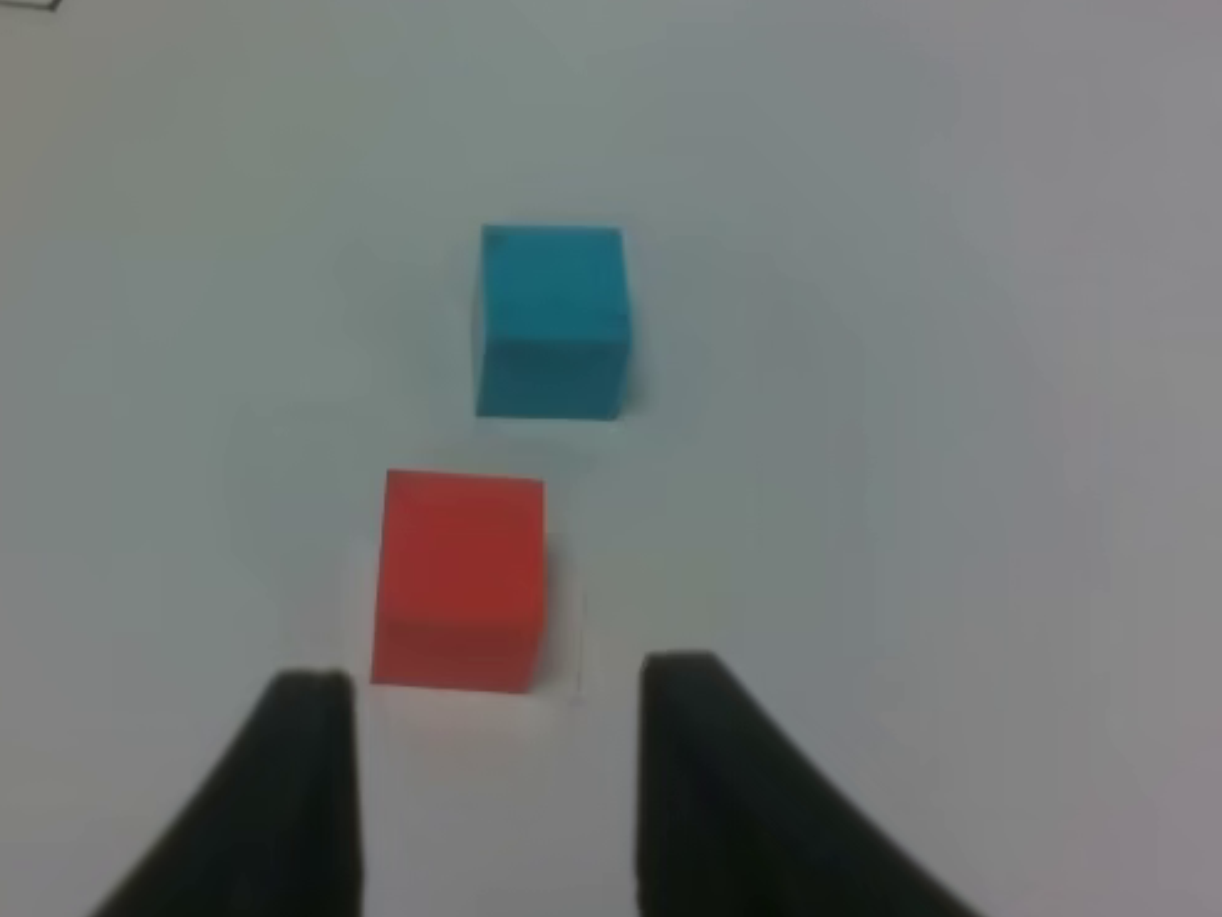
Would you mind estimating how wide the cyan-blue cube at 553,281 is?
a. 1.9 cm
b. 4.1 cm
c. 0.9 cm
b. 4.1 cm

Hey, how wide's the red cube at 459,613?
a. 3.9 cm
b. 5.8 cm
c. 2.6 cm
a. 3.9 cm

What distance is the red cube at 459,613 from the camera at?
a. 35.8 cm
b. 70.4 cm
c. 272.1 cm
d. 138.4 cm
a. 35.8 cm

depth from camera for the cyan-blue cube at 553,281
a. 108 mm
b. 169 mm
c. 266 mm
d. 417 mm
d. 417 mm

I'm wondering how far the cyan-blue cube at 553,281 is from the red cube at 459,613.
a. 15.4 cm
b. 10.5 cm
b. 10.5 cm

